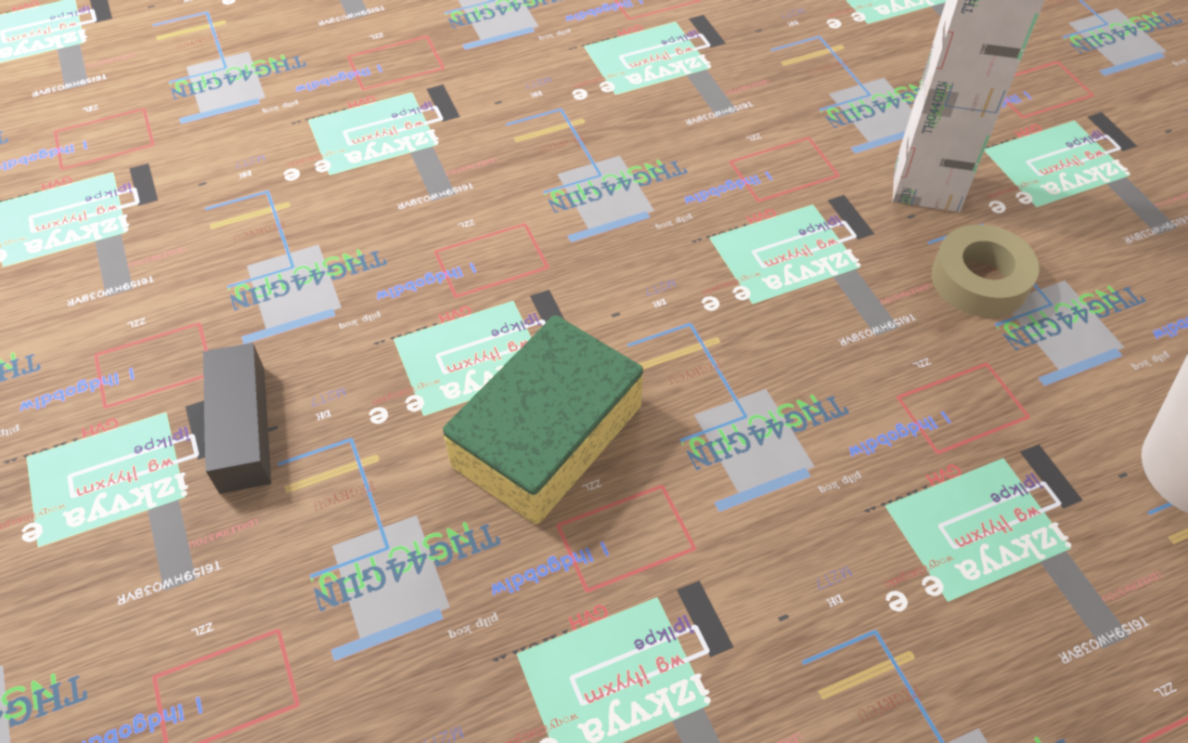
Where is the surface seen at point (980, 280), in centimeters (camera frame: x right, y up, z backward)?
(23.5, 5.5, -63.9)

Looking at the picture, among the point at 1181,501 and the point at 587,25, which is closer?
the point at 1181,501

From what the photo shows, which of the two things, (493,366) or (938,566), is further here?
(493,366)

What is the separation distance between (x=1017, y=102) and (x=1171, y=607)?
15.24 inches

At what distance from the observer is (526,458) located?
1.785 ft

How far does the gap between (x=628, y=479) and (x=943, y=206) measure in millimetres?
295

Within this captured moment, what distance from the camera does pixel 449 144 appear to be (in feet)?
2.42

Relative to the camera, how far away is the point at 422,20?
2.684 ft

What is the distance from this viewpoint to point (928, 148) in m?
0.66

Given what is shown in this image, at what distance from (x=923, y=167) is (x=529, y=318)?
0.27 m

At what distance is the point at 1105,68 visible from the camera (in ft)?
2.57

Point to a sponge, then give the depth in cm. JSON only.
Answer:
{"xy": [544, 418], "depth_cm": 55.8}

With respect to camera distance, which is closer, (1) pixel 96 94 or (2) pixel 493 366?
(2) pixel 493 366

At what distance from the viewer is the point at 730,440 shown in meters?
0.60

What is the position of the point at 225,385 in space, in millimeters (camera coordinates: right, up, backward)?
(-206, -8, -587)

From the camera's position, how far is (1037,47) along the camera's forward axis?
0.80m

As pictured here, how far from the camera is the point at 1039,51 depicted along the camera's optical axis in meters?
0.80

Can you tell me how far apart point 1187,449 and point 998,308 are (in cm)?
14.1
